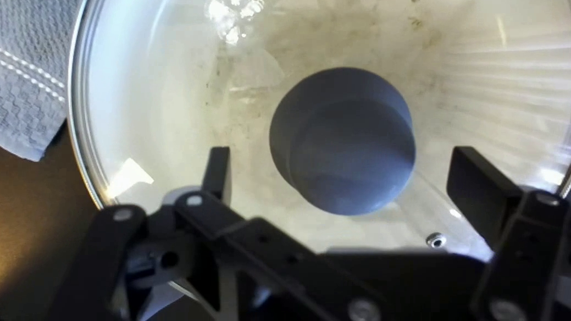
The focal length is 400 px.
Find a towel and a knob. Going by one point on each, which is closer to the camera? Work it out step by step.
Towel: at (16, 2), depth: about 25.8 cm
Knob: at (345, 145), depth: about 16.2 cm
Comparison: 16.2 < 25.8
Closer: knob
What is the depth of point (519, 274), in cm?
8.0
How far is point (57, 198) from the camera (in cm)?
30.8
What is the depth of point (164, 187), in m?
0.295
